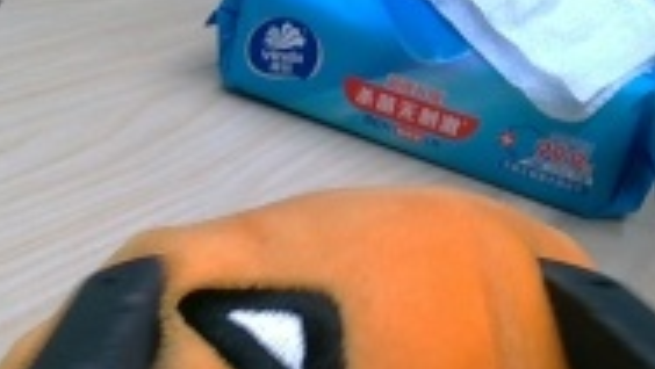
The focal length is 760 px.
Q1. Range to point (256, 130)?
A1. around 34.6 cm

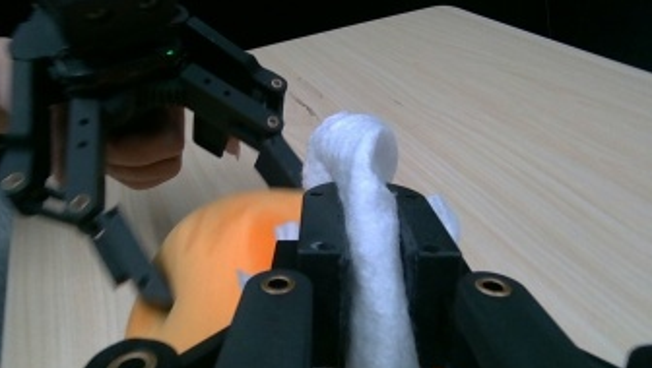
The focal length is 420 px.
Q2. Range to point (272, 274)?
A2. around 7.1 cm

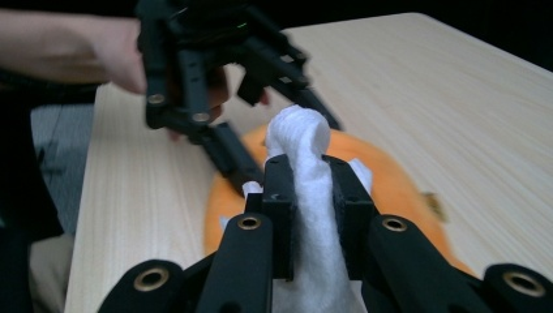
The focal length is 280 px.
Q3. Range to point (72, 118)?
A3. around 144.6 cm

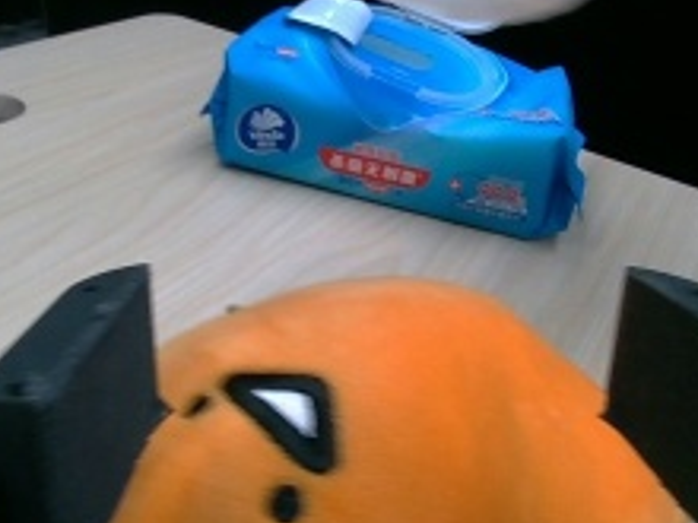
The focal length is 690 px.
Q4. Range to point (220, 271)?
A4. around 32.1 cm

